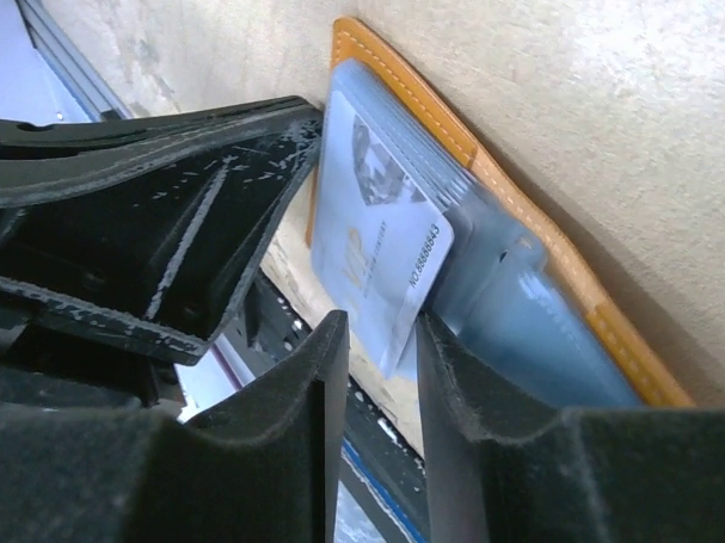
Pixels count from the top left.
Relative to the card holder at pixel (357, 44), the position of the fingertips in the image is lower.
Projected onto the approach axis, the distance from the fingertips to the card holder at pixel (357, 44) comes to 4.9 cm.
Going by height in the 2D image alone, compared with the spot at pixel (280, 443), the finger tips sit higher.
